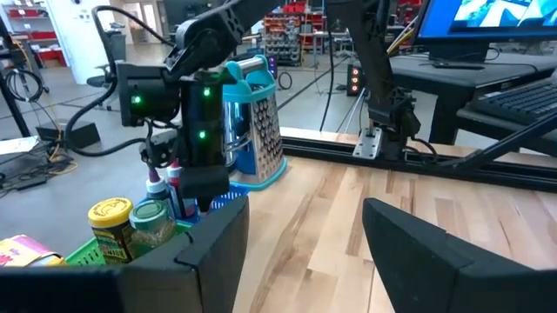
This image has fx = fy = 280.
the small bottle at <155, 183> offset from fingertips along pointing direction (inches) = 11.2
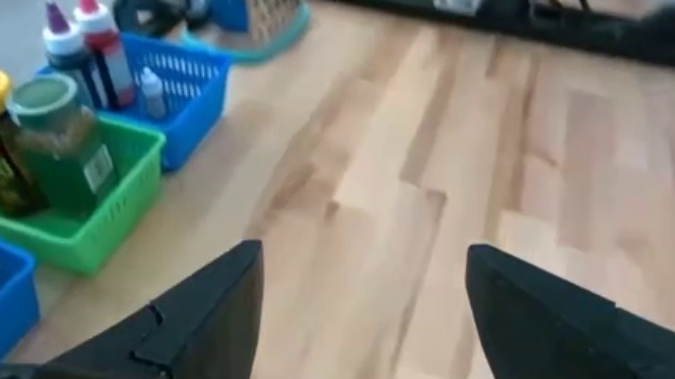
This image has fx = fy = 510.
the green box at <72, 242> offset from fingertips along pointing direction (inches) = 7.1
